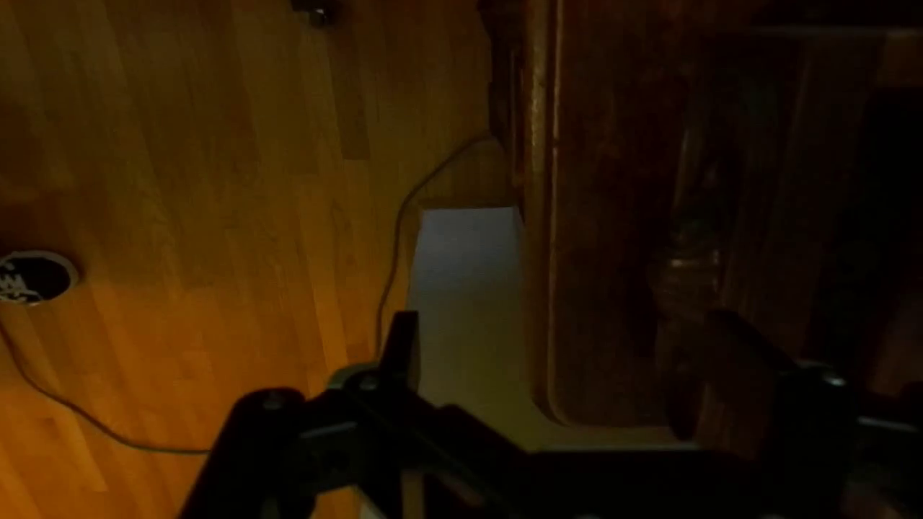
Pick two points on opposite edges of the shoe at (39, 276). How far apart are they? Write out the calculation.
True size ≈ 12.0 cm
Endpoints: (39, 250), (39, 302)
Apparent size = 302 - 250 = 52 px
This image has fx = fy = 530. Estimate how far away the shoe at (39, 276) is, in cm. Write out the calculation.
Distance from the camera = focal length × true size / apparent size = 530 × 12.0 / 52 = 122.3 cm
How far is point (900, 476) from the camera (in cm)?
11.3
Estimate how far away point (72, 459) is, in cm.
145.9
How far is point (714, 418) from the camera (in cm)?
21.6
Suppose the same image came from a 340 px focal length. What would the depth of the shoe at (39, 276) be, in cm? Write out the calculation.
Distance from the camera = focal length × true size / apparent size = 340 × 12.0 / 52 = 78.5 cm
